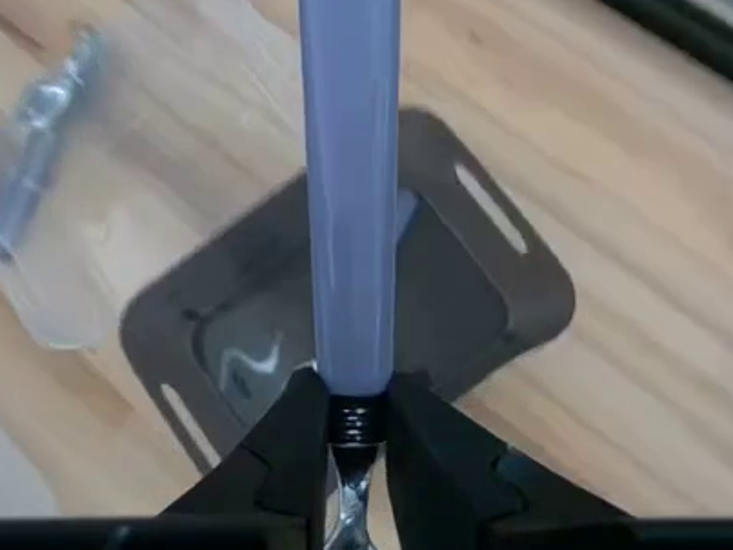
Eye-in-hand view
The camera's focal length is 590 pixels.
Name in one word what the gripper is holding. Utensil
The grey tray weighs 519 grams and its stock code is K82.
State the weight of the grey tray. The grey tray weighs 519 grams.
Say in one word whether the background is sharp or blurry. Blurry
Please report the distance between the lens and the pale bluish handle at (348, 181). 0.091m.
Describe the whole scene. A black gripper holds a utensil with a smooth, pale bluish handle and a shiny metal end. Below it, a dark grey tray with slotted handles sits on a light wooden surface. Something clear and plastic-looking lies to the left, with a blurry bluish and silvery object by it.
